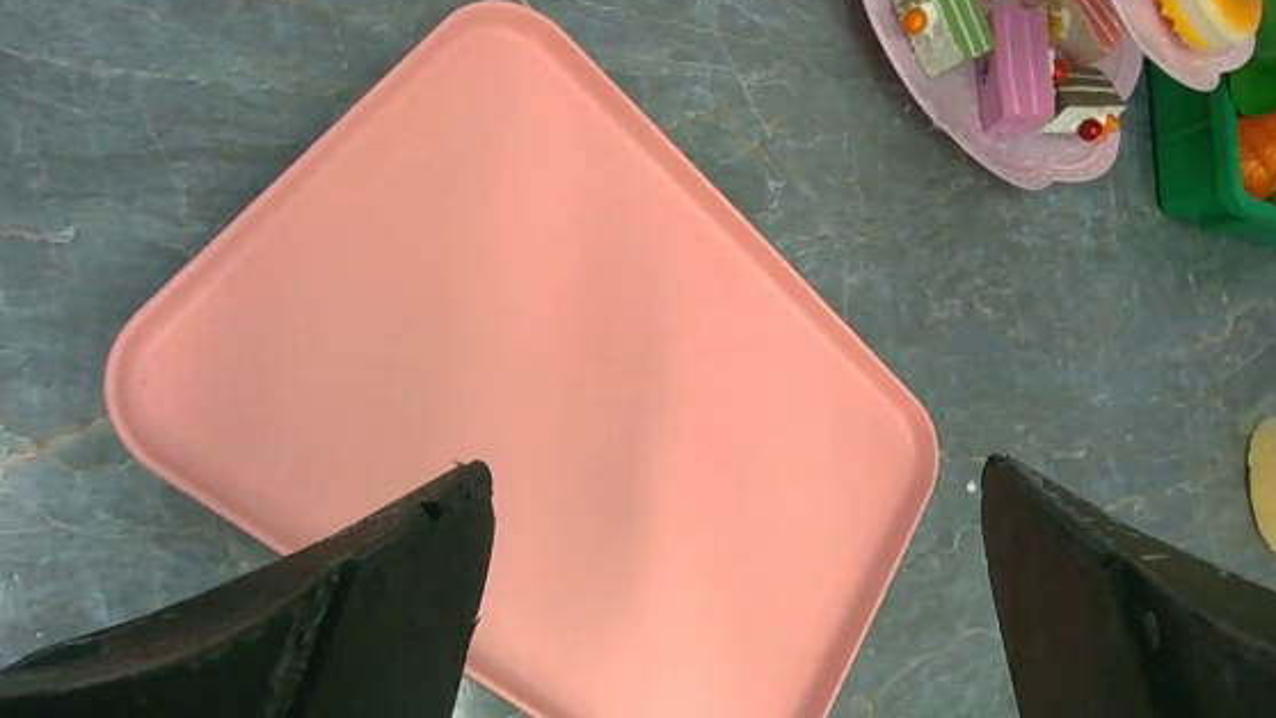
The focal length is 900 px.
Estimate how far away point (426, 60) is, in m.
0.335
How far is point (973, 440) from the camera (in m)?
0.495
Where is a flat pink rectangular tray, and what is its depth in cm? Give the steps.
Pixel: (527, 394)
Edge pixels: (265, 190), (884, 591)
Size in the image = sqrt((884 - 265)^2 + (591 - 190)^2) = 738 px
Actual size ≈ 31.1 cm
Depth = focal length * actual size / size in the image = 900 * 31.1 / 738 = 37.9 cm
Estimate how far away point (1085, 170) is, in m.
0.553
